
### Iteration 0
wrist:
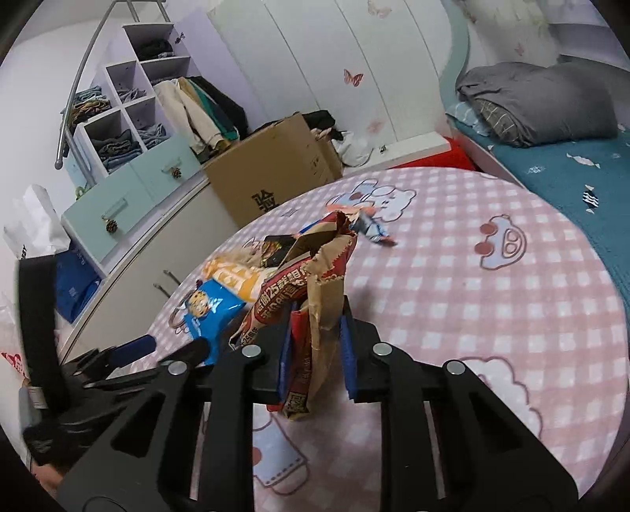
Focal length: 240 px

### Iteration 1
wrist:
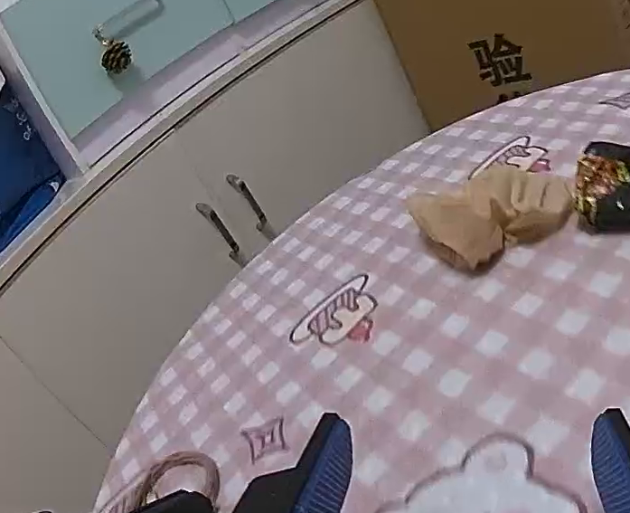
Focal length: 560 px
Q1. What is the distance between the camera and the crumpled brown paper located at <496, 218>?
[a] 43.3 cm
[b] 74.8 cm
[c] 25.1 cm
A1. [c] 25.1 cm

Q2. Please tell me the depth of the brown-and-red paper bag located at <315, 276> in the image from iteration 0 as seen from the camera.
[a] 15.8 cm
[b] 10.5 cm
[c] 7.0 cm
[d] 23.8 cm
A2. [b] 10.5 cm

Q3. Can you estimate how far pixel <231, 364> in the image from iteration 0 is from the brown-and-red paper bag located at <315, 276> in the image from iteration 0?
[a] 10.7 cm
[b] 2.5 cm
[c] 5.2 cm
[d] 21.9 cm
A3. [c] 5.2 cm

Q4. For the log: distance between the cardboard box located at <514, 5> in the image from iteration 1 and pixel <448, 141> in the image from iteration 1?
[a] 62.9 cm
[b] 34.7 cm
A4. [a] 62.9 cm

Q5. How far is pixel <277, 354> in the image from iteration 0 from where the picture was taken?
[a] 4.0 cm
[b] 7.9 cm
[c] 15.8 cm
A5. [b] 7.9 cm

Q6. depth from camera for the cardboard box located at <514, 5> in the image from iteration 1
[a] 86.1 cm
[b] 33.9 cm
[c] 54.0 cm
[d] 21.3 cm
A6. [a] 86.1 cm

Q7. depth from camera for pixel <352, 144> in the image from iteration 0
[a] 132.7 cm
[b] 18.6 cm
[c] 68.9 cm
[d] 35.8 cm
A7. [a] 132.7 cm

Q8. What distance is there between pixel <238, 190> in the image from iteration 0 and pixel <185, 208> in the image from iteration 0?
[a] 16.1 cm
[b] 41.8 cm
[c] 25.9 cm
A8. [c] 25.9 cm

